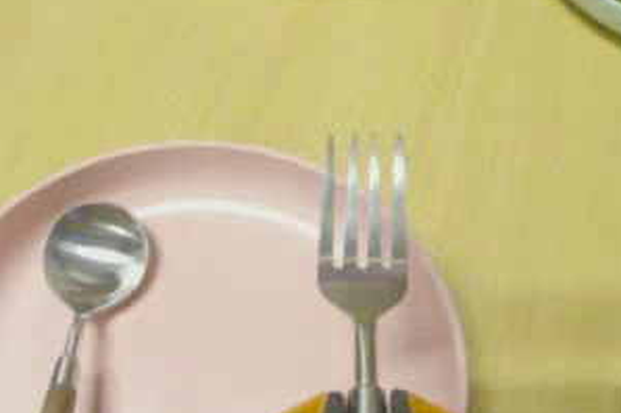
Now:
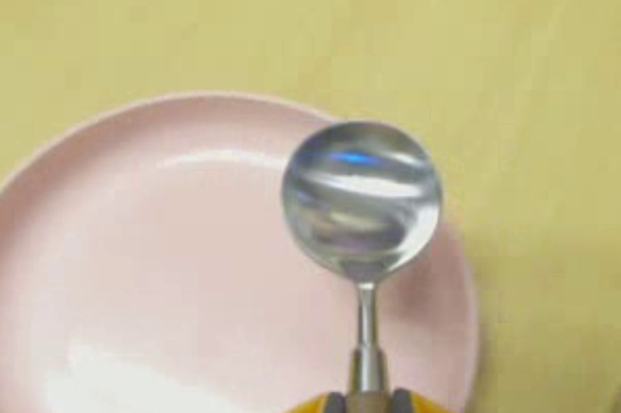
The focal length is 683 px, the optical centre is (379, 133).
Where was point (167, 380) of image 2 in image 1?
out of view
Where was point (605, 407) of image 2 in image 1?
[615, 395]
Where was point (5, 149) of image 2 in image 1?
out of view
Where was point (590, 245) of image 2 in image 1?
[563, 238]
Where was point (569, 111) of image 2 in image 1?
[514, 113]
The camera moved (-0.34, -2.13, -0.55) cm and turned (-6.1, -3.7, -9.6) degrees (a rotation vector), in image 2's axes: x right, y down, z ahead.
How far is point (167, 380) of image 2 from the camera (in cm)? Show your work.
In image 1: out of view, so can't triangulate
Estimated depth ≈ 24.1 cm
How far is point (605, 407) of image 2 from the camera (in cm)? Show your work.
In image 1: (615, 395)
Lens distortion: too large to triangulate
Estimated depth ≈ 24.9 cm
